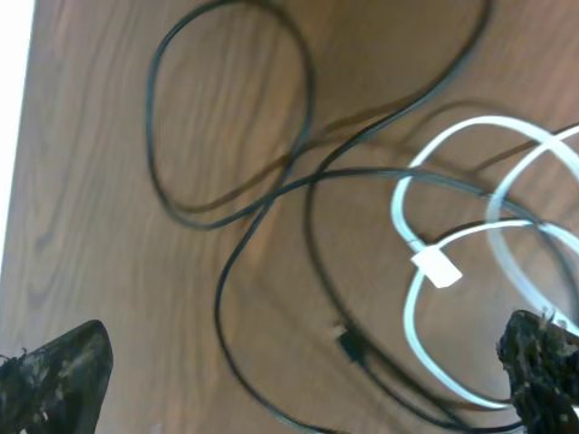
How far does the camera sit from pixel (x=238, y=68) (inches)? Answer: 11.8 inches.
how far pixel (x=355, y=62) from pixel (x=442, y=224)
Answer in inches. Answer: 4.7 inches.
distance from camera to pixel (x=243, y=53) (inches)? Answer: 11.7 inches.
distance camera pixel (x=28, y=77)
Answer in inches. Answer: 16.6 inches.
